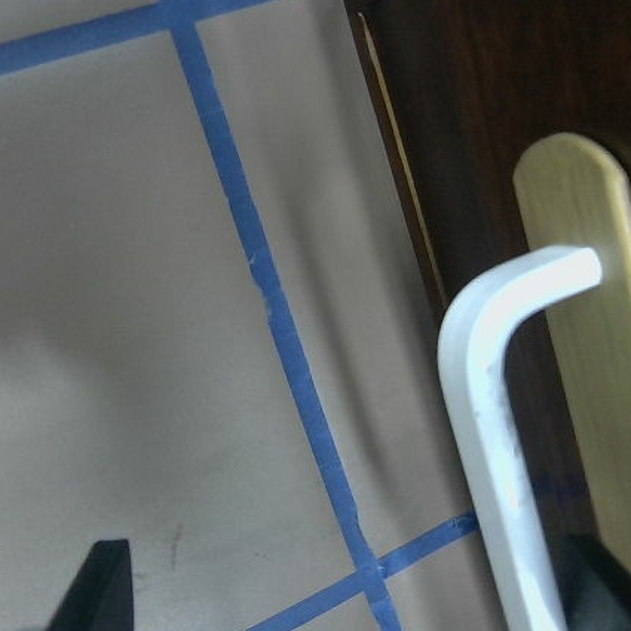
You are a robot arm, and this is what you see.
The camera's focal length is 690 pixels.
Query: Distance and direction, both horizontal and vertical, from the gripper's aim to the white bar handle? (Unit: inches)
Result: right: 1.3, then up: 2.2
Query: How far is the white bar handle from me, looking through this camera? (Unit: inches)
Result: 6.1
